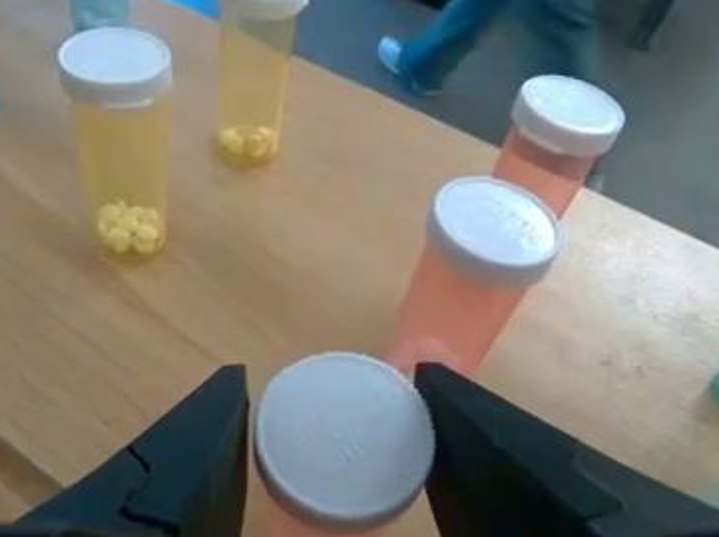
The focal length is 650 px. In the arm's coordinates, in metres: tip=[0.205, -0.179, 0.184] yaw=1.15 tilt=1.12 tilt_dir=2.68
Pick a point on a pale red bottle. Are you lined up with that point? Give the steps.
Pale red bottle: at (331, 498)
Where the gripper would land if it went straight down: (343, 389)
Offset right in the image ≈ -0.004 m
Offset up in the image ≈ -0.024 m
Image right, in the arm's axes = (cos(yaw), sin(yaw)) = (cos(1.15), sin(1.15)) = (0.408, 0.913)
Image up, in the arm's axes = (-sin(yaw), cos(yaw)) = (-0.913, 0.408)
Move = offset right × image right + offset up × image up = -0.004 × (0.408, 0.913) + (-0.024) × (-0.913, 0.408) = (0.020, -0.013) m
New position = tip + move = (0.205, -0.179) + (0.020, -0.013) = (0.225, -0.192) m
Length of the move = √(0.020² + (-0.013)²) = 0.024 m
Lined up (within 0.02 m)? 0.024 ≥ 0.02, so no
